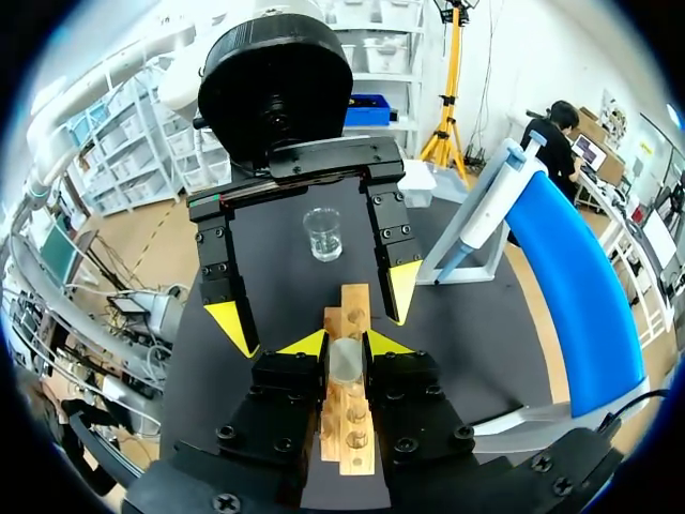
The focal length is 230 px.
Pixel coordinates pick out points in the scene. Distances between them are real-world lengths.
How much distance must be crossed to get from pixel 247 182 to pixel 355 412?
231 mm

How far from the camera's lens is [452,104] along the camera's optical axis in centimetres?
134.8

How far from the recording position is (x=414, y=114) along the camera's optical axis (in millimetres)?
1705

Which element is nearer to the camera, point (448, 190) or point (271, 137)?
point (271, 137)

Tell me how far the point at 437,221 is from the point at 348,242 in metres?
0.215

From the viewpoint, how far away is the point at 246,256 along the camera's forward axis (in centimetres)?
45.1

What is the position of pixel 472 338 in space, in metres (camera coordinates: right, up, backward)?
(0.206, -0.146, -0.309)

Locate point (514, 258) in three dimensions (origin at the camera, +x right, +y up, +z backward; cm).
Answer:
(123.0, -6.3, -133.1)

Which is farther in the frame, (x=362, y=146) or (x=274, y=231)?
(x=274, y=231)

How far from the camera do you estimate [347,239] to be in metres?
0.469

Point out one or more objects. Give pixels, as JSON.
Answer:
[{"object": "blue stand", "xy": [579, 280]}, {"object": "tube", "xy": [345, 362]}]

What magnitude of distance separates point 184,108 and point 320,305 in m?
0.352

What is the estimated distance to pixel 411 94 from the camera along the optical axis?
1.687 m

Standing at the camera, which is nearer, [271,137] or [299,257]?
[271,137]

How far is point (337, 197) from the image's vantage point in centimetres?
56.5

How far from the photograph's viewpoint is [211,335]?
334 millimetres

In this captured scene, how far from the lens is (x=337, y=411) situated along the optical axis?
0.245 meters

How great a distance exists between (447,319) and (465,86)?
2.333 metres
